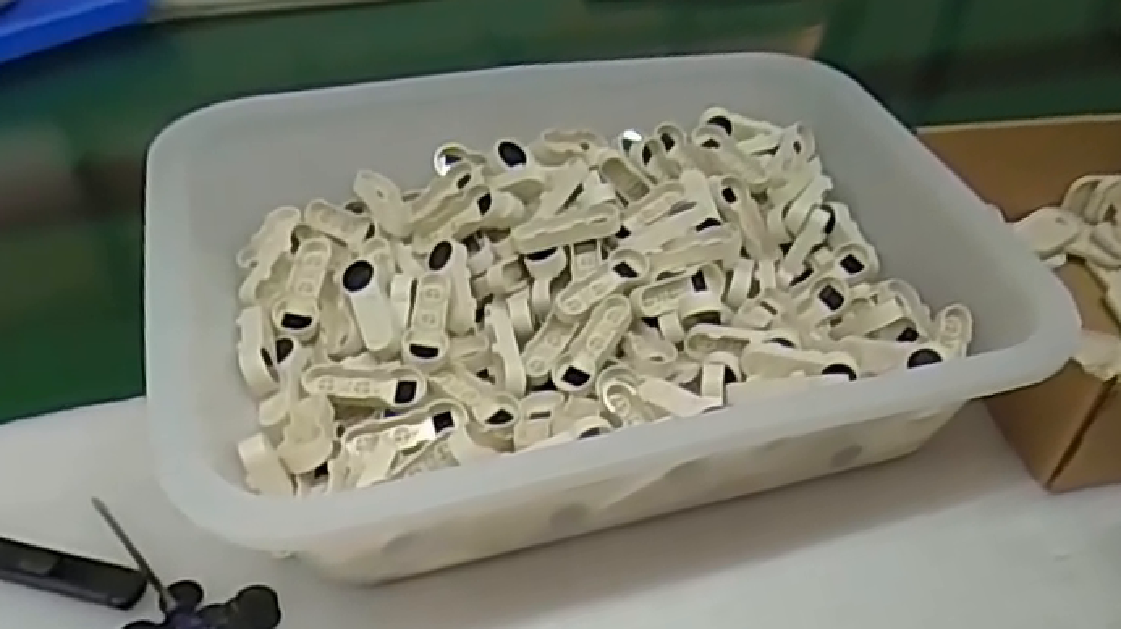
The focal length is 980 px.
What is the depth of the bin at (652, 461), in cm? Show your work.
Edges: (149, 414), (1079, 308)
Actual span ≈ 44.0 cm
Span in the image = √((1079 − 149)² + (414 − 308)²) = 936 px
Distance = focal length × actual span / span in the image = 980 × 44.0 / 936 = 46.1 cm
